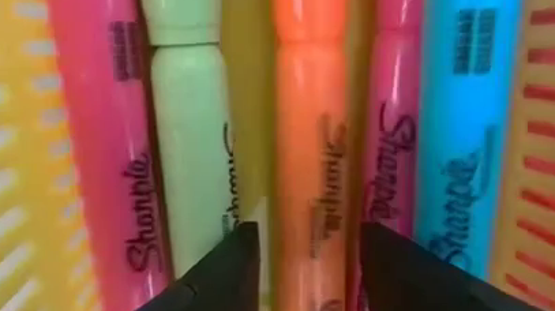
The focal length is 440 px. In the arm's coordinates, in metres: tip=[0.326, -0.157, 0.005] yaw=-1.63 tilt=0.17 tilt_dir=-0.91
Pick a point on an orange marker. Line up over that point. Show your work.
Orange marker: at (310, 146)
Spot straight below the gripper: (309, 235)
Gap right in the image ≈ -0.002 m
Gap up in the image ≈ 0.024 m
Image right, in the arm's axes = (cos(yaw), sin(yaw)) = (cos(-1.63), sin(-1.63)) = (-0.059, -0.998)
Image up, in the arm's axes = (-sin(yaw), cos(yaw)) = (0.998, -0.059)
Move = gap right × image right + gap up × image up = -0.002 × (-0.059, -0.998) + 0.024 × (0.998, -0.059) = (0.024, 0.001) m
Goal = tip + move = (0.326, -0.157) + (0.024, 0.001) = (0.350, -0.156) m
Distance to move = √(0.024² + 0.001²) = 0.024 m
Lined up before the move (within 0.02 m)? 0.024 ≥ 0.02, so no
